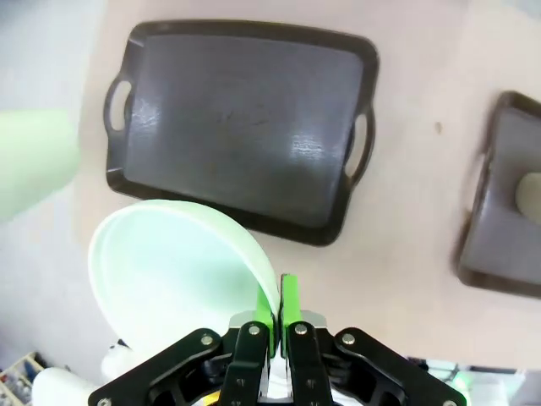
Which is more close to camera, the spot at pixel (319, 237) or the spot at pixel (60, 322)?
the spot at pixel (319, 237)
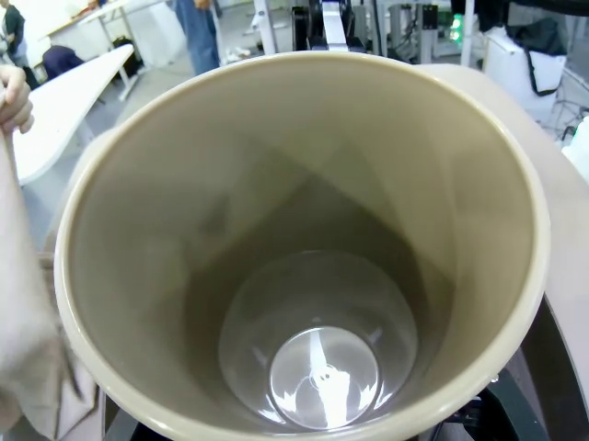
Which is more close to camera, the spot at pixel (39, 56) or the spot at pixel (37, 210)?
the spot at pixel (37, 210)
